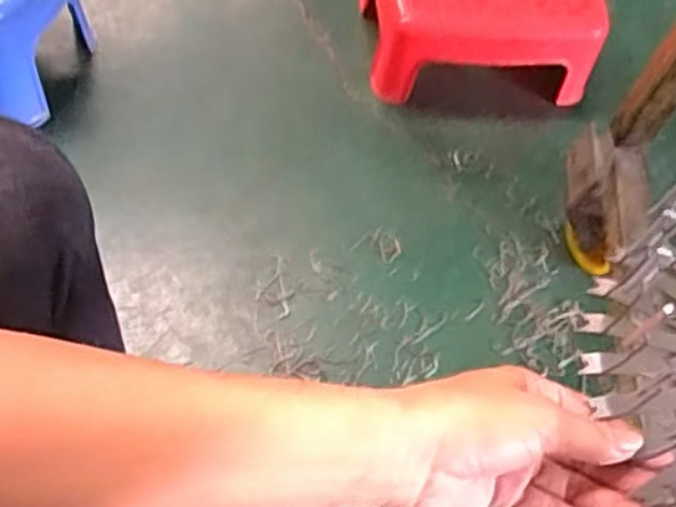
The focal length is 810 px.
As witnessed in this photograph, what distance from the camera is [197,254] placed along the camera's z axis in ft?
2.658

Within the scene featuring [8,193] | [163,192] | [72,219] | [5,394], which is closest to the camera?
[5,394]

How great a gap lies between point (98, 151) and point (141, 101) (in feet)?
0.275

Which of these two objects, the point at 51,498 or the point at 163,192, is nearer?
the point at 51,498

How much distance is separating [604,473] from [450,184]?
0.547 m

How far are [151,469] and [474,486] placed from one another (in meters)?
0.139

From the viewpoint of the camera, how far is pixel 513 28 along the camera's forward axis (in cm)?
89.0

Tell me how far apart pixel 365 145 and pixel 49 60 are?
1.235ft

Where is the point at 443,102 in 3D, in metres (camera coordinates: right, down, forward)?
(0.118, -0.169, 0.949)

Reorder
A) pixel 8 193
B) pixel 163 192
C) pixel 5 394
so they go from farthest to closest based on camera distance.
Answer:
pixel 163 192 → pixel 8 193 → pixel 5 394

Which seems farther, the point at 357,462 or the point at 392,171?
the point at 392,171

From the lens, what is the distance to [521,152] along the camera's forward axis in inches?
36.23

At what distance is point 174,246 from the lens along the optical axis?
0.807 metres

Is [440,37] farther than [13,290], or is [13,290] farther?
[440,37]

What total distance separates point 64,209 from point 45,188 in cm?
1.5

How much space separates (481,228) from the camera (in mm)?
876

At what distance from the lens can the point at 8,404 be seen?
0.288 m

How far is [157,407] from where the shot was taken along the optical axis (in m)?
0.301

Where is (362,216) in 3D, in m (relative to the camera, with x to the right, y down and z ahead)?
(0.024, -0.037, 0.846)

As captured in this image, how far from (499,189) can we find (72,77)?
0.500 meters

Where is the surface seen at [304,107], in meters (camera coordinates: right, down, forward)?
(-0.038, -0.157, 0.898)

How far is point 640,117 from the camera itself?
0.701 meters

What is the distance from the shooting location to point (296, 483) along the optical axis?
0.317 m
